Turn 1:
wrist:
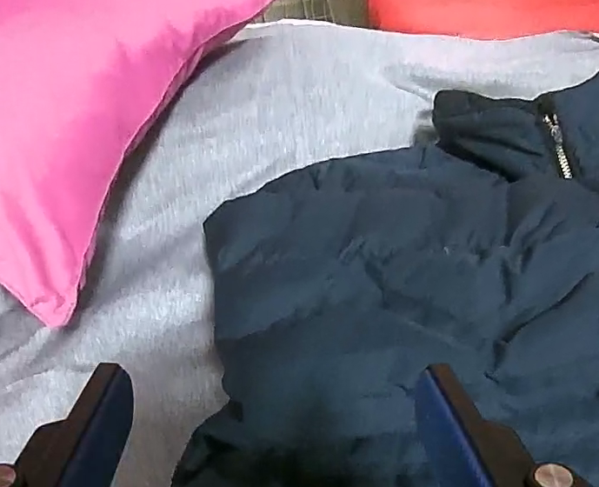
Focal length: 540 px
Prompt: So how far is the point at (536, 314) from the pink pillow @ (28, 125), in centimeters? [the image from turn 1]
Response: 31.9

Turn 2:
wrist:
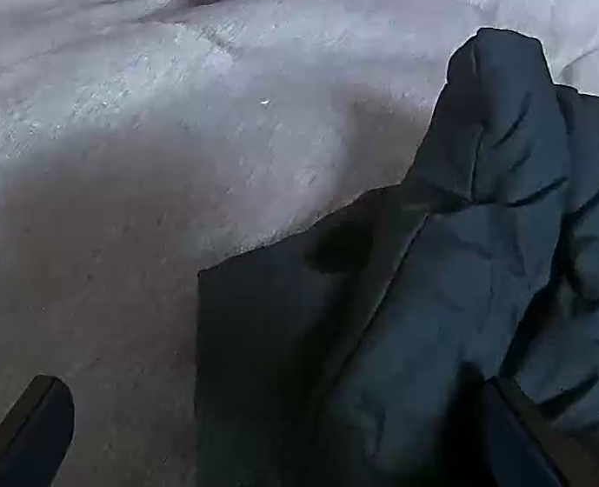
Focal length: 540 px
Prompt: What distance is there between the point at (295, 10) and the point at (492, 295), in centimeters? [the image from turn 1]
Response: 74.2

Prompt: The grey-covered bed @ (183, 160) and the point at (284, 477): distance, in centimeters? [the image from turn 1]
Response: 28.4

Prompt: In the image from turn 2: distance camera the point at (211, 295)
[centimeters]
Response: 14.8

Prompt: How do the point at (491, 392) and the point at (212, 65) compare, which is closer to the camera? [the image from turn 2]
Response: point at (491, 392)

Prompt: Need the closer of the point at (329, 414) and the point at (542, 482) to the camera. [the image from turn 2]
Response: point at (542, 482)

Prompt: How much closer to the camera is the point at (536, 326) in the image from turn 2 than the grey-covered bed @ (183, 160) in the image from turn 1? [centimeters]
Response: 30.6

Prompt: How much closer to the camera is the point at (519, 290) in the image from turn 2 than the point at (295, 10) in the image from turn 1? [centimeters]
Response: 71.0

